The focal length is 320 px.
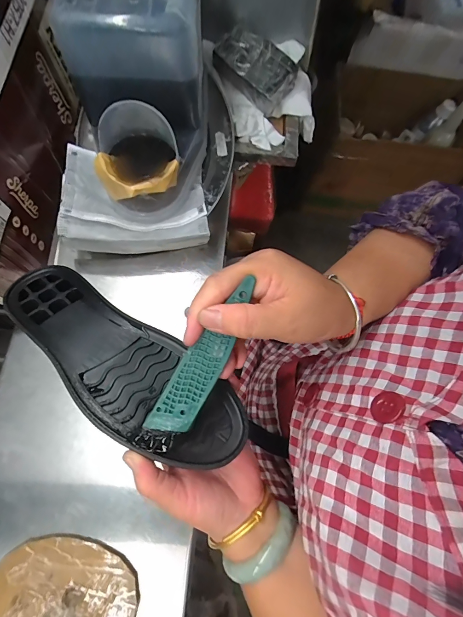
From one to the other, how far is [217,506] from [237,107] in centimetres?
51.3

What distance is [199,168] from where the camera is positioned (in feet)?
1.437

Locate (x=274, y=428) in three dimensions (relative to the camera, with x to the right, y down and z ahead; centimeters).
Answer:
(5.3, 14.8, 39.9)

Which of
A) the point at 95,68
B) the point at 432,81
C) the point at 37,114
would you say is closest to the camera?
the point at 95,68

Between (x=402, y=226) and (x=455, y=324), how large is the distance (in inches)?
4.18

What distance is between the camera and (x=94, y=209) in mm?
390

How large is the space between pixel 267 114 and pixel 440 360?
0.428m

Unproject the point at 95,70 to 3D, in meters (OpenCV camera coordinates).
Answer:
(-0.137, -0.240, 0.325)

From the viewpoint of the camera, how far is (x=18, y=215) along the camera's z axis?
350mm

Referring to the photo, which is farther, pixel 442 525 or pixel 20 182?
pixel 20 182

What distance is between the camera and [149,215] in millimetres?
405

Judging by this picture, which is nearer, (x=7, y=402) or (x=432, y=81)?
(x=7, y=402)

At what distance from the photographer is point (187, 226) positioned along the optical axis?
1.303ft

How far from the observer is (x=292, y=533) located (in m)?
0.264

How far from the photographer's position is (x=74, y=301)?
0.290 m

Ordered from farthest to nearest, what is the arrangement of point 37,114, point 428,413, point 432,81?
1. point 432,81
2. point 37,114
3. point 428,413

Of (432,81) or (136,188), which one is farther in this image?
(432,81)

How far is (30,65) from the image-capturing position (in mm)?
362

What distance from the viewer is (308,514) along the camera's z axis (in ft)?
0.775

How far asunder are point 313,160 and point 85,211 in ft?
2.996

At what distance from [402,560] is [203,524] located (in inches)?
5.26

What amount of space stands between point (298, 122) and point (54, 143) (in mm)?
356

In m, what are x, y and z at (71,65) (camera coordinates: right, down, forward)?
(-0.161, -0.245, 0.325)
